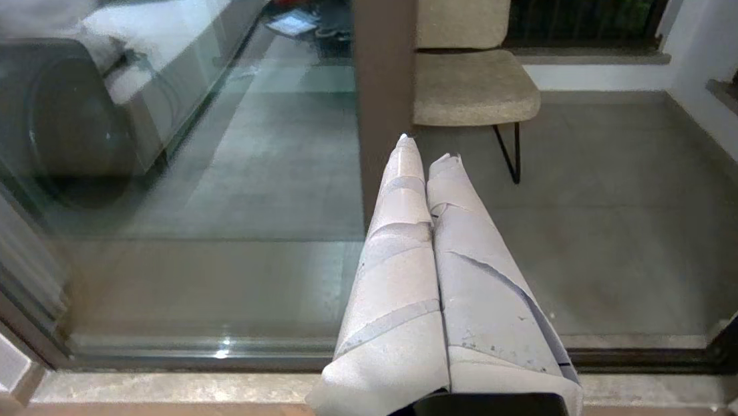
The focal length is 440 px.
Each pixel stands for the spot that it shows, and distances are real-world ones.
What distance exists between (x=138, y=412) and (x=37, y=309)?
355mm

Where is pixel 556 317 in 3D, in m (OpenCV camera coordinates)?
(0.598, 0.349, 1.348)

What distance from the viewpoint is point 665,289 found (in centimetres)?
138.8

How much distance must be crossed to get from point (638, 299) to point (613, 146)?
2.662 feet

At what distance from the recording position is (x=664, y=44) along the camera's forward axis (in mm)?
1994

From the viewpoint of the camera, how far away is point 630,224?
1590mm

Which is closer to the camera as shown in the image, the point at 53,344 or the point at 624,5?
the point at 53,344

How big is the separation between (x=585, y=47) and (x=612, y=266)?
1.195 metres

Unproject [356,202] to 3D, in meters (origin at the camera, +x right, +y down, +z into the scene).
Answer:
(-0.020, -0.007, 0.761)

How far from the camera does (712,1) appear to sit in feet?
5.932

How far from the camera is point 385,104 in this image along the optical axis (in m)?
0.611

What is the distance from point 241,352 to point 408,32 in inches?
36.91

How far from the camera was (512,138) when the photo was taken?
6.520 feet

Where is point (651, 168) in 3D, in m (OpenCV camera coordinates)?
(1.214, -0.167, 1.792)

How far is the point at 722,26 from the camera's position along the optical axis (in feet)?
5.860

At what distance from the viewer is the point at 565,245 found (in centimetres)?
155.1

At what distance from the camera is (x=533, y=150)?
1.918 meters

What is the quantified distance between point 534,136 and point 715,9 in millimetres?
937

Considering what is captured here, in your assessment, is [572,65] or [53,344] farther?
[572,65]

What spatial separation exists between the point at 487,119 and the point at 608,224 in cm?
61.2

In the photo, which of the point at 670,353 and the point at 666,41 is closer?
the point at 670,353
